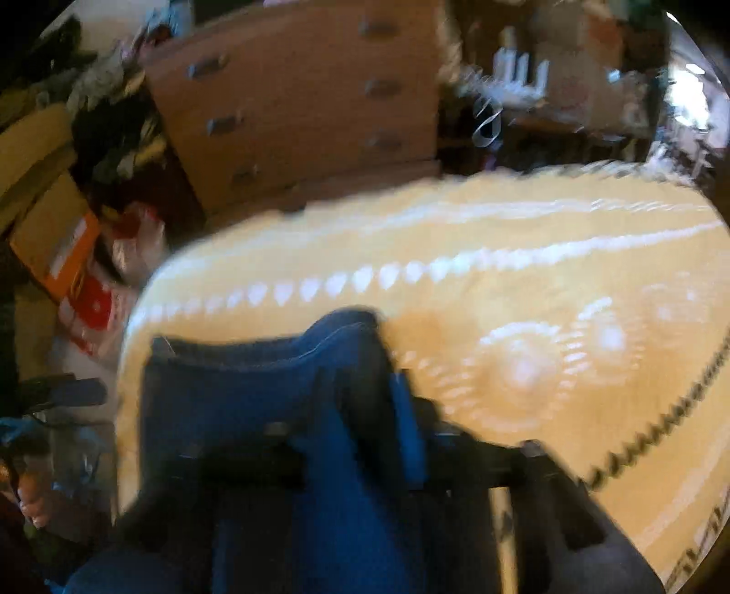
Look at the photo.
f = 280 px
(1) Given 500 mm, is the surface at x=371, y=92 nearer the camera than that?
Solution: no
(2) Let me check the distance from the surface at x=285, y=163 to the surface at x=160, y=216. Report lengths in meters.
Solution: approx. 0.485 m
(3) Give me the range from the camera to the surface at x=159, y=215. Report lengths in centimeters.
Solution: approx. 75.6 cm
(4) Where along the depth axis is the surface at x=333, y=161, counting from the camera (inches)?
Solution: approx. 32.2 in
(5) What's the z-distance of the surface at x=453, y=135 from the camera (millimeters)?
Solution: approx. 842 mm
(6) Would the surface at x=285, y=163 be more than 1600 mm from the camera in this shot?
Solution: no
